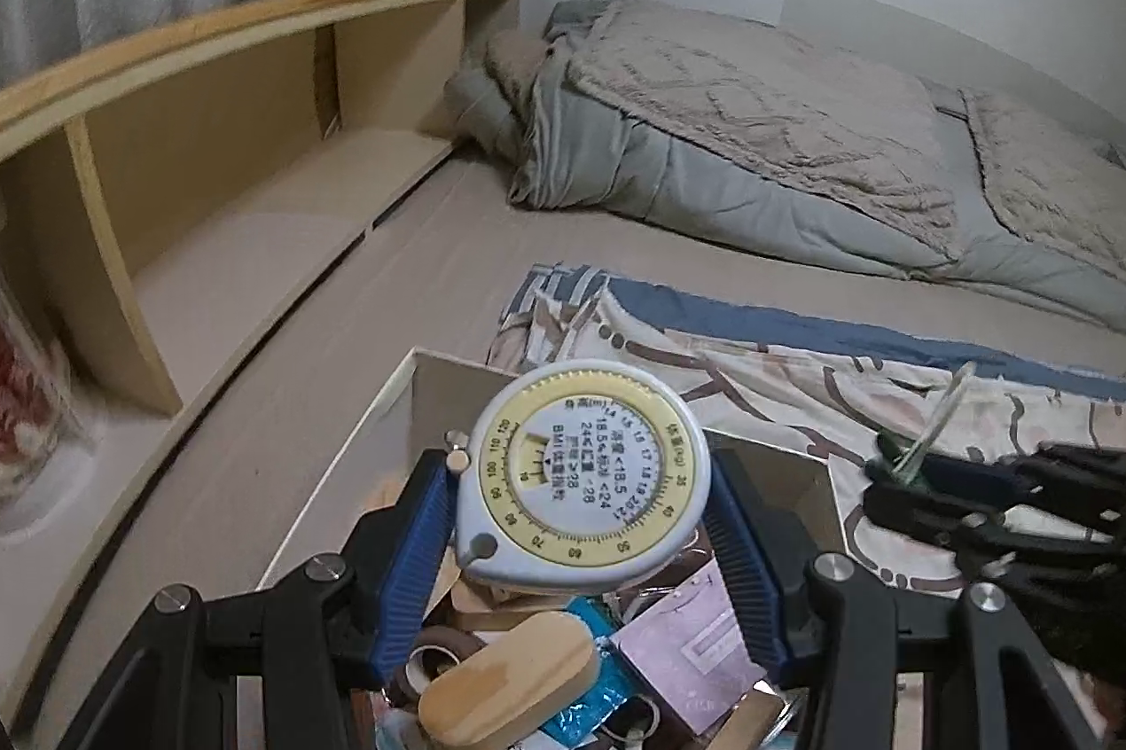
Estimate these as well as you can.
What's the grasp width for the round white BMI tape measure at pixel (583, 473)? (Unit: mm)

53 millimeters

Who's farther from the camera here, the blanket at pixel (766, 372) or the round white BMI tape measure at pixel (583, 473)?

the blanket

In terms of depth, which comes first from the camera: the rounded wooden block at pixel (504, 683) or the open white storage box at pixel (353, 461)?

the rounded wooden block

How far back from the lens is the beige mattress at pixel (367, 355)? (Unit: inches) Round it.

19 inches

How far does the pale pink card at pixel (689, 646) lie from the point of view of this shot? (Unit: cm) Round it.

22 centimeters

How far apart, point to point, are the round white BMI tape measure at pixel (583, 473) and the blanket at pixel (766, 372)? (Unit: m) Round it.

0.43 meters

